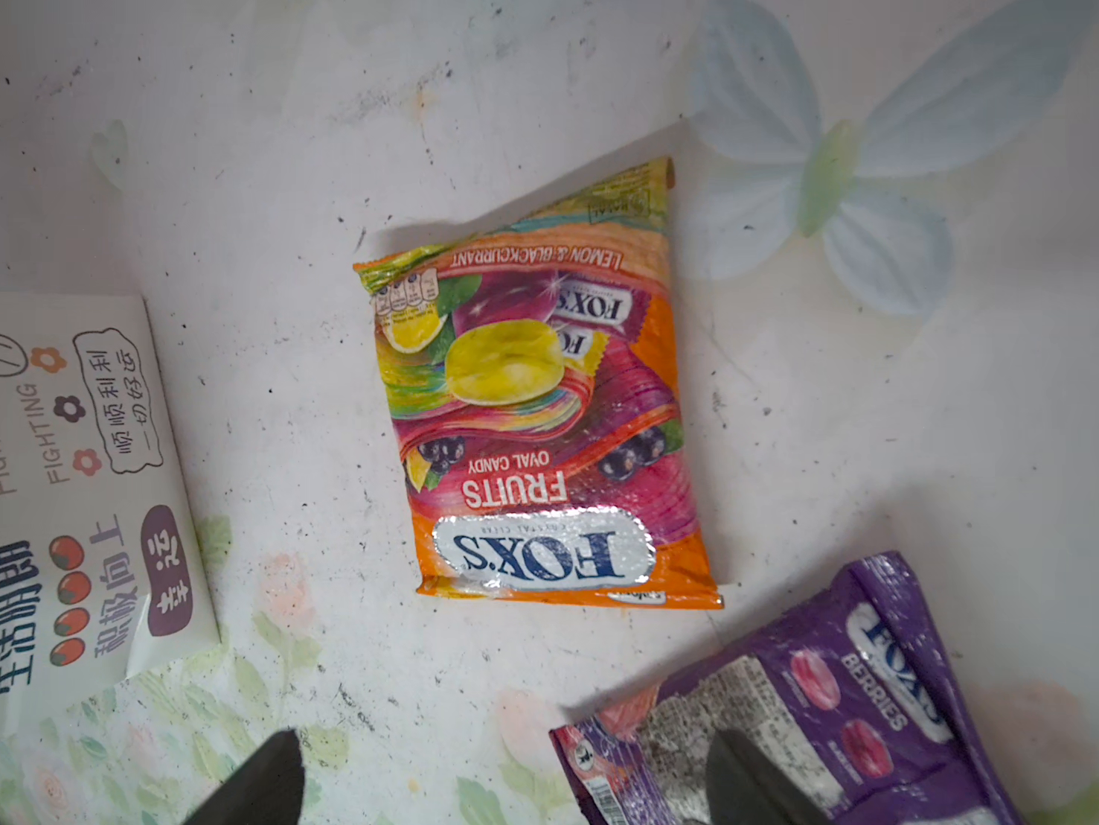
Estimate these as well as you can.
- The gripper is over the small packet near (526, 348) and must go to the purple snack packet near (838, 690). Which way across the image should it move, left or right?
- Right
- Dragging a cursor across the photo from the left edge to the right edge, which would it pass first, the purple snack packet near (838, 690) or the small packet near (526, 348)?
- The small packet
